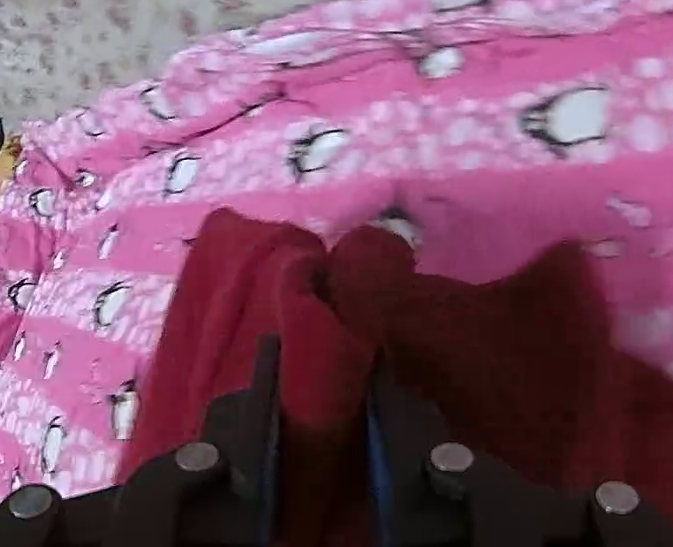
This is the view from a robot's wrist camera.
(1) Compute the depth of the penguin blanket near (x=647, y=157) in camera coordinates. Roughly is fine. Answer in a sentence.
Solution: The depth of the penguin blanket near (x=647, y=157) is 20 centimetres.
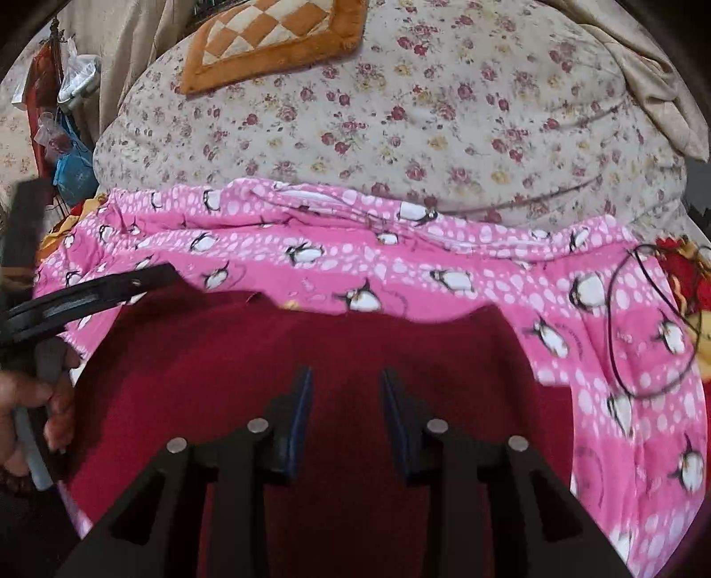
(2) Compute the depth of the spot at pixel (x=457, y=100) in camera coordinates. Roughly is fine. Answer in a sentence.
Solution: The depth of the spot at pixel (x=457, y=100) is 30 centimetres.
